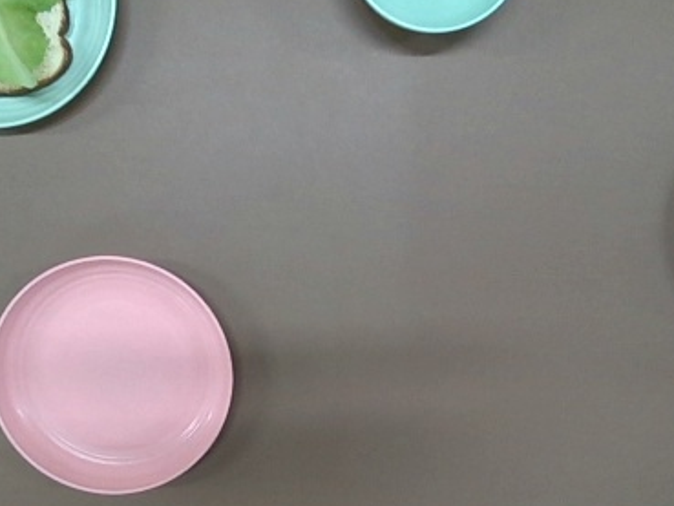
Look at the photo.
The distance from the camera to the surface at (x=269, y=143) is 578 mm.
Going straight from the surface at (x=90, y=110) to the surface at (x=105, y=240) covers 106 mm.
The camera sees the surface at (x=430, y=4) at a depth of 559 mm.
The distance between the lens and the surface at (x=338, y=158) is 583 mm.
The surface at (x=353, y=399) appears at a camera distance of 602 mm.
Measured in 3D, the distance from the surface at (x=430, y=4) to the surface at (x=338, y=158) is 137 mm.
